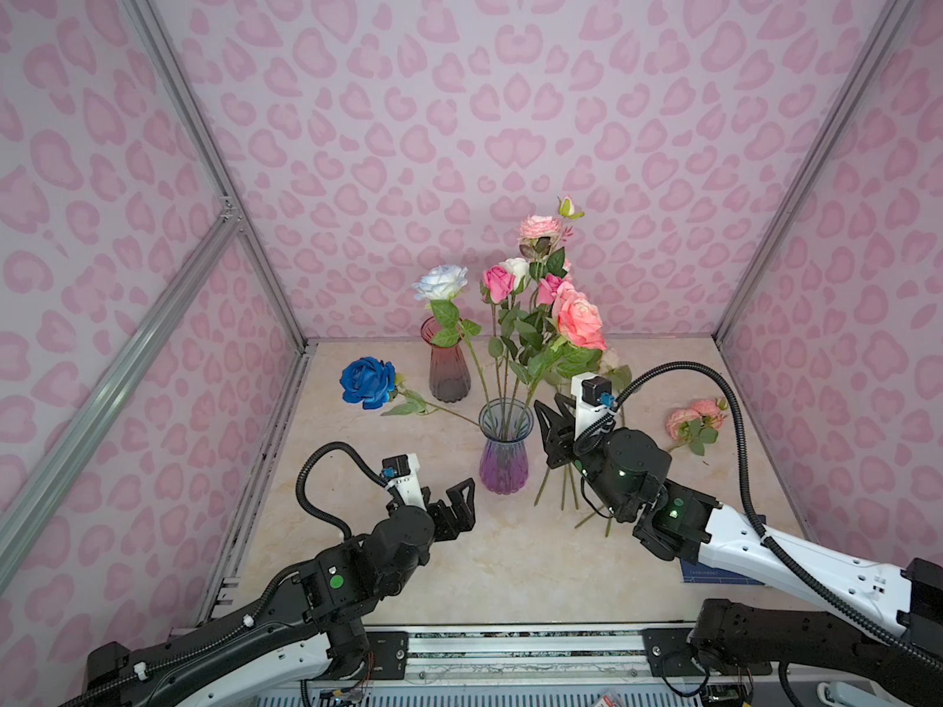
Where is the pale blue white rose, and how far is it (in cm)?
(441, 284), 68.4 cm
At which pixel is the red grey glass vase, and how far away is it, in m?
(450, 377), 1.033 m
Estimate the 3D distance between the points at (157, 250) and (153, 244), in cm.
1.2
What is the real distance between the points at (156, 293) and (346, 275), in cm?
42.4
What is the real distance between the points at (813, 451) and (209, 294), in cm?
129.9
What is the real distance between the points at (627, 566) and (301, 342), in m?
1.00
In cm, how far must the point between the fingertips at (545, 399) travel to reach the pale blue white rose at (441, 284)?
24.3
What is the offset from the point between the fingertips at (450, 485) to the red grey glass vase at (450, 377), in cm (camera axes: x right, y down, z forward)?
-2.4, -18.3, 28.7
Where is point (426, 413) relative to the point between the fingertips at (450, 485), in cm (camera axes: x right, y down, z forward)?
-3.1, -12.8, -7.0
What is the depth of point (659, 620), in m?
0.80
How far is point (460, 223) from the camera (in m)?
1.01
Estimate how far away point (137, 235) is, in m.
0.71
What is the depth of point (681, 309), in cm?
120.2
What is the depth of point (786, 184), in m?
0.94
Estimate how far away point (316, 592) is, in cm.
51.8
